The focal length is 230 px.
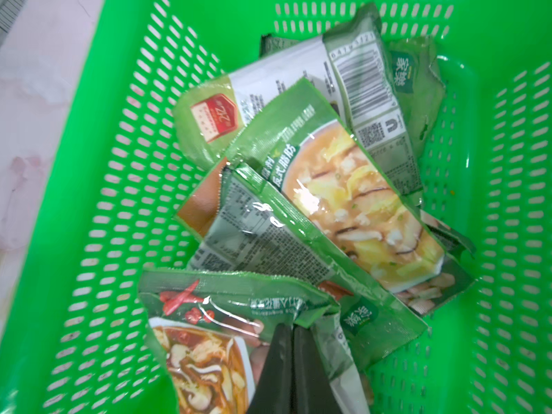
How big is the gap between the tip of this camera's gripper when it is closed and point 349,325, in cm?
6.1

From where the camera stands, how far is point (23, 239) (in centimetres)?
25.4

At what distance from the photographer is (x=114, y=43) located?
0.129 m

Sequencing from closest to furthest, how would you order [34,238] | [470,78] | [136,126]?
1. [34,238]
2. [136,126]
3. [470,78]

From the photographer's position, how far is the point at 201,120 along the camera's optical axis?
0.147 meters

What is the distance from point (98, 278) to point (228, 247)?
72 mm

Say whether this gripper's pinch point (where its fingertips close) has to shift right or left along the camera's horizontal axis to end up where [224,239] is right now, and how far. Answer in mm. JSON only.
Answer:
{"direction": "left", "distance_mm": 35}

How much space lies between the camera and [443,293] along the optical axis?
127 millimetres

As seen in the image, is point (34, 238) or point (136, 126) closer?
point (34, 238)

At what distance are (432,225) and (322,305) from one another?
79 mm

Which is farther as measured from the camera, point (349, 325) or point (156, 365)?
point (156, 365)

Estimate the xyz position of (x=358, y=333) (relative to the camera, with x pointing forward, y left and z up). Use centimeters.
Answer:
(13.9, -5.0, -7.2)

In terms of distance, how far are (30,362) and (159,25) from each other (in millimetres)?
179

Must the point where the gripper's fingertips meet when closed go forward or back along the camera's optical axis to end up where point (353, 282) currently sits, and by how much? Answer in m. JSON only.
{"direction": "forward", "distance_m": 0.035}

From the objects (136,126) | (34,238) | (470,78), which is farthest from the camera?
(470,78)

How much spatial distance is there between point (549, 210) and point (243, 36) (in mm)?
224

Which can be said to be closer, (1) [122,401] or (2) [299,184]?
(2) [299,184]

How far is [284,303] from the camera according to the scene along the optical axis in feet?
0.306

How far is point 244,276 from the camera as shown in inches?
3.96

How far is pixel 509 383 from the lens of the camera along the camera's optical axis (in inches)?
4.41

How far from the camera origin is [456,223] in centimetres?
15.3

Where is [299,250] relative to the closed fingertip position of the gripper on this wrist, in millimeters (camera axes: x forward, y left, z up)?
(33, -7, 27)

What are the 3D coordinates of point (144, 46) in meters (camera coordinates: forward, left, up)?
(0.139, 0.077, 0.088)

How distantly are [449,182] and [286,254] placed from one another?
0.422ft

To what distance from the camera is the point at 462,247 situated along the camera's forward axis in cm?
12.3

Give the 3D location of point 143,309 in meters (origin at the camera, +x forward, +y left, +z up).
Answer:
(0.163, 0.089, -0.064)

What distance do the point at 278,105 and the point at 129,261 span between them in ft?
0.412
